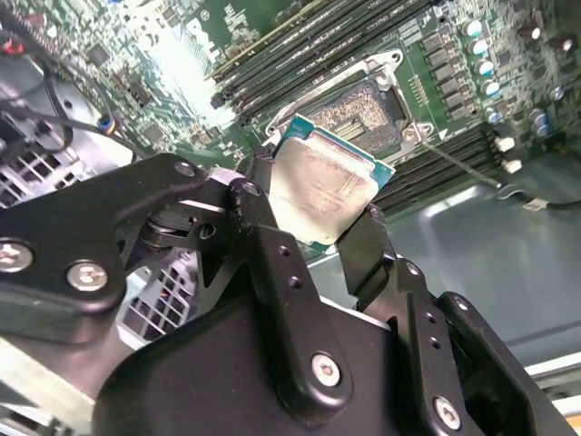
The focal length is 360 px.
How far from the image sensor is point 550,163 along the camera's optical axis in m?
0.253

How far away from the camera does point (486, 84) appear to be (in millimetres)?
232

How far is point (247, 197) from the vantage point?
112 mm

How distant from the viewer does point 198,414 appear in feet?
0.173

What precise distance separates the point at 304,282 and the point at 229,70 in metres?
0.190

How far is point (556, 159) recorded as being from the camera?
0.252 metres

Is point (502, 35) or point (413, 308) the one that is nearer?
point (413, 308)

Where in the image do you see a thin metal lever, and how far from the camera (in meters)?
[454,163], 0.266 meters

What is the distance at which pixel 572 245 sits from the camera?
20.7 centimetres

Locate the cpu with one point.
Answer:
(320, 186)

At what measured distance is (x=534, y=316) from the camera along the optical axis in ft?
0.624

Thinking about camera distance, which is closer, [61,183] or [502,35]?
[502,35]

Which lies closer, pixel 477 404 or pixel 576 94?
pixel 477 404

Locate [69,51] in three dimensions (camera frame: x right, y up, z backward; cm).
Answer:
(-14.1, 10.6, -22.9)

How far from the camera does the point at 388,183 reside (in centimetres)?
27.8

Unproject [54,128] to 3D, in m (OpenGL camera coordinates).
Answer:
(-0.181, 0.068, -0.275)

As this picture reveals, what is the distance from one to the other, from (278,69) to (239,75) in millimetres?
25

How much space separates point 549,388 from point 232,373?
0.576 ft

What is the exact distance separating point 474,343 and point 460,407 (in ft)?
0.117
